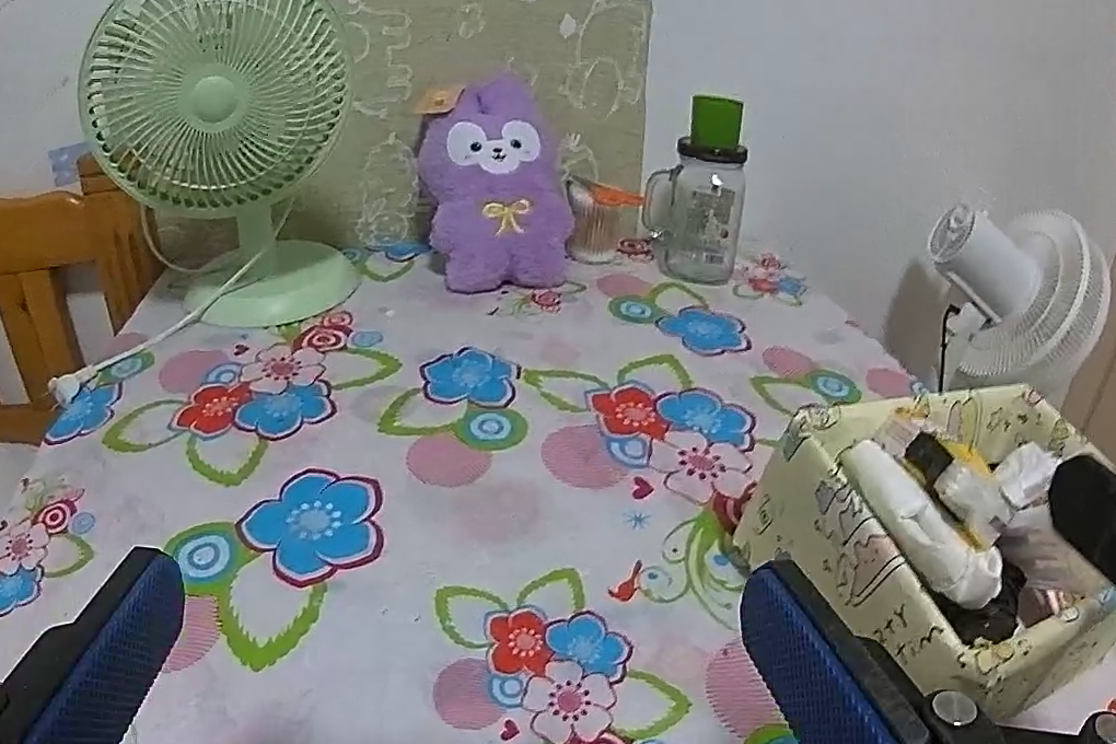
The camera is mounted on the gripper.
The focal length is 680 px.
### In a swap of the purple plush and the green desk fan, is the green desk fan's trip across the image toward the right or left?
Right.

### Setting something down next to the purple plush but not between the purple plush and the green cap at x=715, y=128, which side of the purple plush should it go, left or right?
Left.

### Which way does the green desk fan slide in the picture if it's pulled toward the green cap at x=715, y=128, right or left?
Right.

